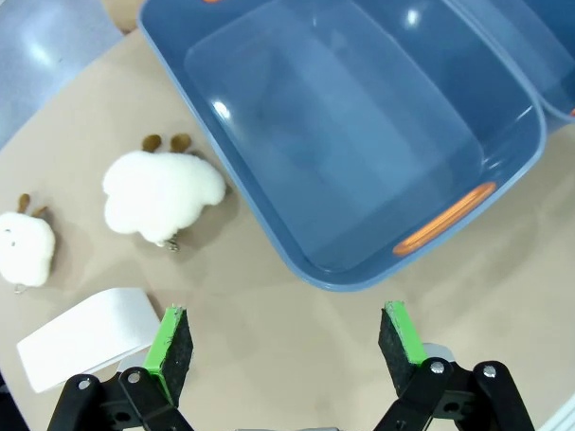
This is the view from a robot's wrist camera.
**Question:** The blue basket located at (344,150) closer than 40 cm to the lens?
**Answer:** yes

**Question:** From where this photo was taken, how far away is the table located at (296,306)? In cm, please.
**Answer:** around 26.9 cm

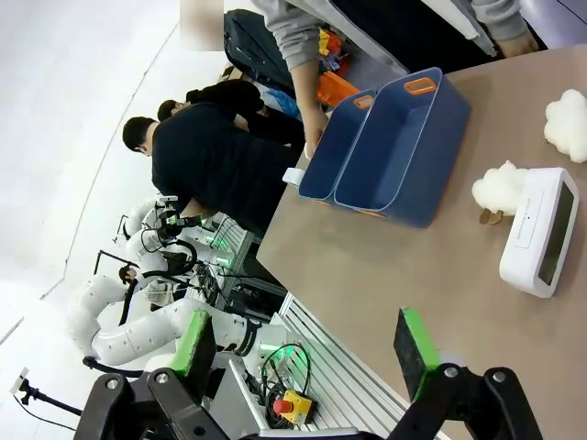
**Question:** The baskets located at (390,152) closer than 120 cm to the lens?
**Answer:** yes

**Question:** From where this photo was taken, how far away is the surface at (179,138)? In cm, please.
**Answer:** around 128.6 cm

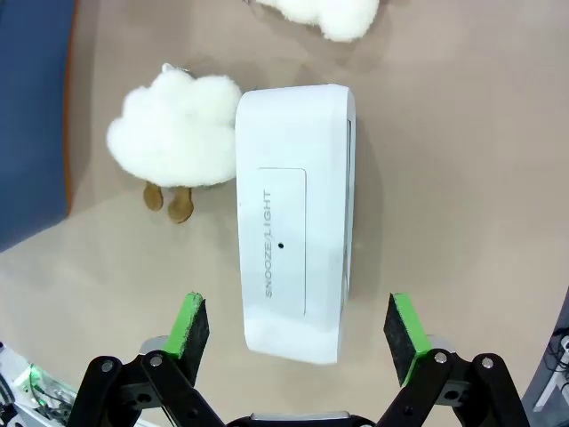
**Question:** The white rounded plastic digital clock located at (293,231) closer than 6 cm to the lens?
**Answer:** no

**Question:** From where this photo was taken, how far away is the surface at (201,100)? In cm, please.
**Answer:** around 16.8 cm

